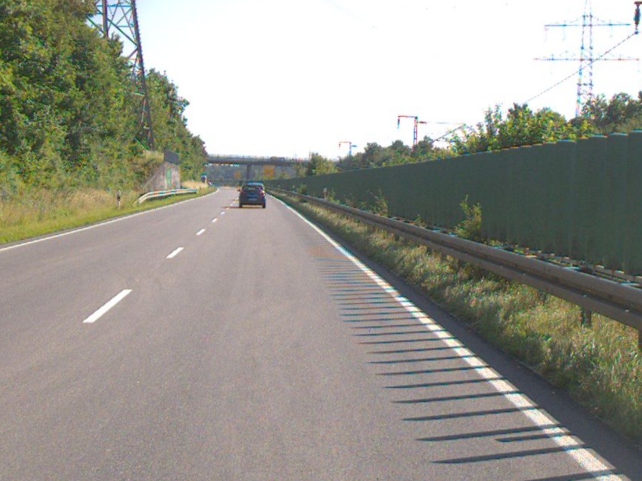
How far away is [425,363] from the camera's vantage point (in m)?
11.1

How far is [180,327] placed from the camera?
13744mm

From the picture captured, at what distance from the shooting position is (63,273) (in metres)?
21.3

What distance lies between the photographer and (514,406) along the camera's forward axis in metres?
9.10

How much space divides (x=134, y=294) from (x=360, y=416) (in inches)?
370

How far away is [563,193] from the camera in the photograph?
13672mm

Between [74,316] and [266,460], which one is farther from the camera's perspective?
[74,316]

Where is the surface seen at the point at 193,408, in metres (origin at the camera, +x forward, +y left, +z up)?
(8.78, 0.88, -1.10)

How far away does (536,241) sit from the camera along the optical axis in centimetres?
1503

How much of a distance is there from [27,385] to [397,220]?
70.7 ft

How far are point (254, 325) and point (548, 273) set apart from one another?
321 centimetres

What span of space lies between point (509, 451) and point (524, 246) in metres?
8.42

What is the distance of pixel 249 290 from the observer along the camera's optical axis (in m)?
18.4

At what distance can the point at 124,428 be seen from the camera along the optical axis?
315 inches

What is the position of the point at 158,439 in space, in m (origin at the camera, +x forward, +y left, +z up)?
(7.64, 0.97, -1.13)

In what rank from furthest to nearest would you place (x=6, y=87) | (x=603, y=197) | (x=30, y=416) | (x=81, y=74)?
1. (x=81, y=74)
2. (x=6, y=87)
3. (x=603, y=197)
4. (x=30, y=416)

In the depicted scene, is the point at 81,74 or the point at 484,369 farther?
the point at 81,74

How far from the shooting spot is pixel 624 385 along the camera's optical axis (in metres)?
9.27

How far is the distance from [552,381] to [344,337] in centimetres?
318

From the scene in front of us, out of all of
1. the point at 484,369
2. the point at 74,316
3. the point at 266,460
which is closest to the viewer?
the point at 266,460

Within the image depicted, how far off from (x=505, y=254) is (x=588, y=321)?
257cm

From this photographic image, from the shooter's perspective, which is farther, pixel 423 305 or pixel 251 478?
pixel 423 305

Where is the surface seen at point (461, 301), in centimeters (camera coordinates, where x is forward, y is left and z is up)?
(1604, -177, -74)
